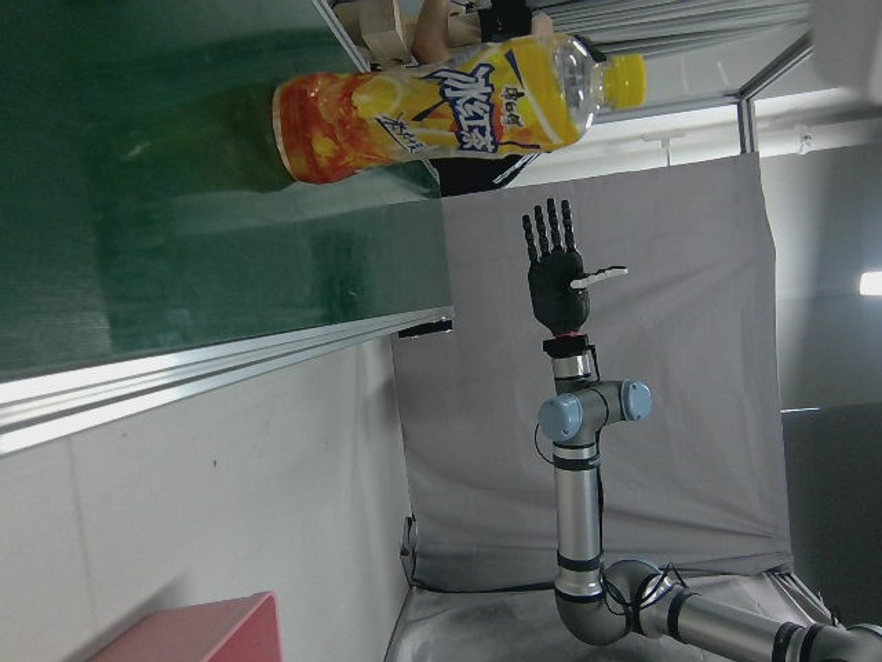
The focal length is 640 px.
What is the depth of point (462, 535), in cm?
163.2
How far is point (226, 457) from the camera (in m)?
0.70
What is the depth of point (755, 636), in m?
1.02
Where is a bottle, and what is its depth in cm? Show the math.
Position in the image: (525, 95)
Edge pixels: (453, 60), (467, 155)
Size in pixels = √((467 − 453)² + (155 − 60)²) = 96 px
Actual size ≈ 5.1 cm
Distance from the camera = focal length × actual size ÷ size in pixels = 640 × 5.1 ÷ 96 = 34.0 cm
